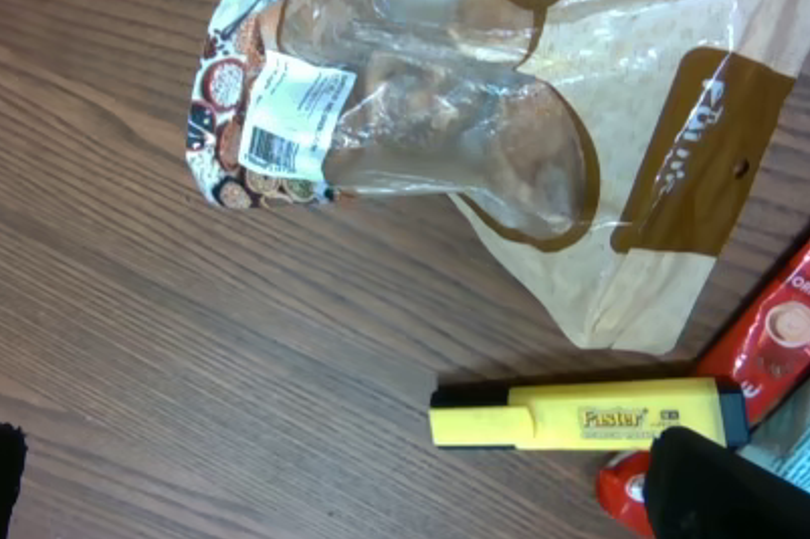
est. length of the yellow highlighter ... 11.5cm.
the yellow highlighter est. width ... 2.5cm.
